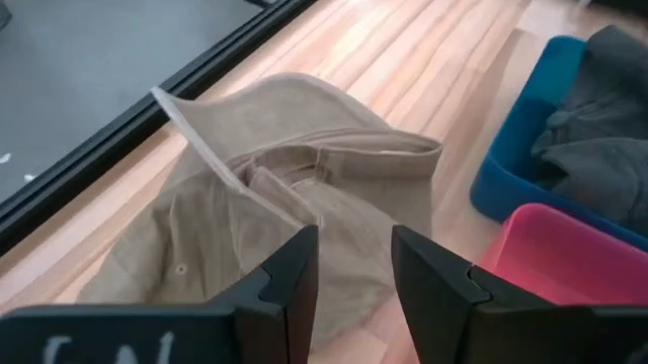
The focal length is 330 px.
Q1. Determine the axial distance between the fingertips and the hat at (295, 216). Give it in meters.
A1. 0.091 meters

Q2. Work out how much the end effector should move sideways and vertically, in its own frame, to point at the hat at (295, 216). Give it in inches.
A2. Left: 1.2 inches, down: 1.4 inches

